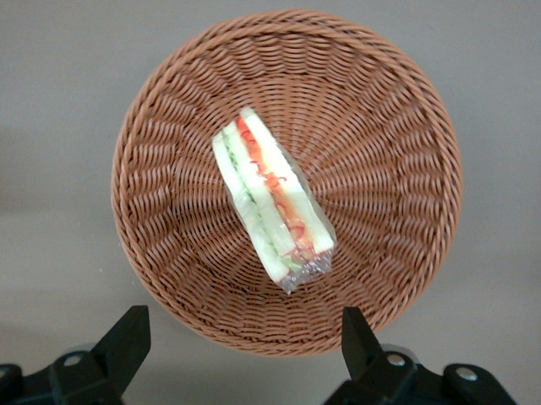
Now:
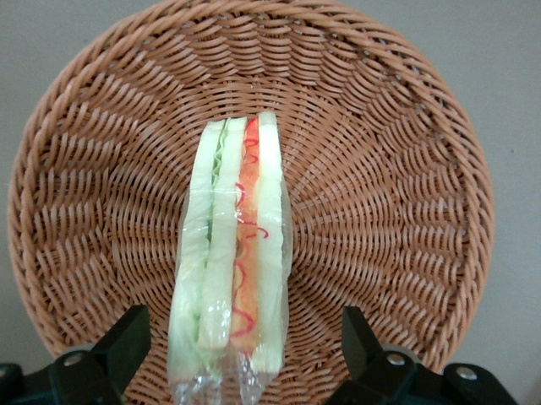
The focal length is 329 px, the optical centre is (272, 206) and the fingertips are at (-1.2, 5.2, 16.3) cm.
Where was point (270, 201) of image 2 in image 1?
[276, 159]
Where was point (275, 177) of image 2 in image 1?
[272, 143]
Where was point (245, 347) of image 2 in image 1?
[307, 242]
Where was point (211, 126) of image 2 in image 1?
[216, 138]
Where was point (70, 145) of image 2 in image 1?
[141, 202]
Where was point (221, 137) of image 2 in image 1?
[226, 142]
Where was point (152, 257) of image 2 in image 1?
[228, 247]
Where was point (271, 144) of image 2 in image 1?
[258, 126]
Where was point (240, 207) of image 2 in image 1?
[260, 173]
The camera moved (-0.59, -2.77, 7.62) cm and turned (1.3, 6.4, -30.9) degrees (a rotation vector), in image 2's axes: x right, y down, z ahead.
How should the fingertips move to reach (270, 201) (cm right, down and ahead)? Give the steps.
In image 1: (276, 159)
Lens distortion: small
Corrected for the turn = (276, 159) rotated by (-1.3, -6.4, 30.9) degrees = (263, 165)
Parallax in y = 165 − 201 = -36 px
Pixels from centre = 165 − 206 = -41 px
Depth = (focal length × move down − pixels from centre × move ahead) / parallax = (329 × (-2.77) − (-41) × 7.62) / (-36) = (-911.33 − (-312.42)) / (-36) = -598.91 / (-36) = 16.6 cm
Right of the camera = (x − centre x) × depth / focal length = (270 − 272) × 16.6 / 329 = -0.1 cm
Down from the camera = (y − centre y) × depth / focal length = (201 − 206) × 16.6 / 329 = -0.3 cm
From the fingertips = (right, down, depth) − fingertips = (-0.1, -0.3, 16.6) − (-1.2, 5.2, 16.3) = (1.1, -5.5, 0.3) cm
Between the fingers? no
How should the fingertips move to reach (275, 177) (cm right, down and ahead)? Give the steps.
In image 1: (272, 143)
Lens distortion: small
Corrected for the turn = (272, 143) rotated by (-1.3, -6.4, 30.9) degrees = (267, 150)
Parallax in y = 150 − 177 = -27 px
Pixels from centre = 150 − 206 = -56 px
Depth = (focal length × move down − pixels from centre × move ahead) / parallax = (329 × (-2.77) − (-56) × 7.62) / (-27) = (-911.33 − (-426.72)) / (-27) = -484.61 / (-27) = 17.9 cm
Right of the camera = (x − centre x) × depth / focal length = (275 − 272) × 17.9 / 329 = 0.2 cm
Down from the camera = (y − centre y) × depth / focal length = (177 − 206) × 17.9 / 329 = -1.6 cm
From the fingertips = (right, down, depth) − fingertips = (0.2, -1.6, 17.9) − (-1.2, 5.2, 16.3) = (1.4, -6.8, 1.6) cm
Between the fingers? no
